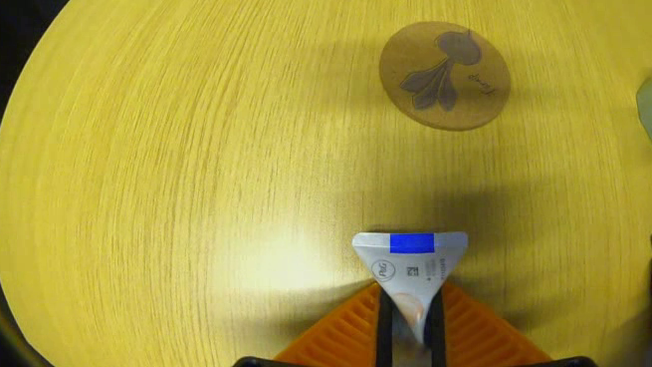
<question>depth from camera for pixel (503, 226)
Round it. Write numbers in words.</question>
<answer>sixteen centimetres</answer>
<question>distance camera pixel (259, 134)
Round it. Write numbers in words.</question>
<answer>eighteen centimetres</answer>
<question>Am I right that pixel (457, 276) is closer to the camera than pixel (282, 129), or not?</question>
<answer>yes</answer>
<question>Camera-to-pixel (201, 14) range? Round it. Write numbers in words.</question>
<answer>twenty centimetres</answer>
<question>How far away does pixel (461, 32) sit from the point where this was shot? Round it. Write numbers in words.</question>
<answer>nineteen centimetres</answer>
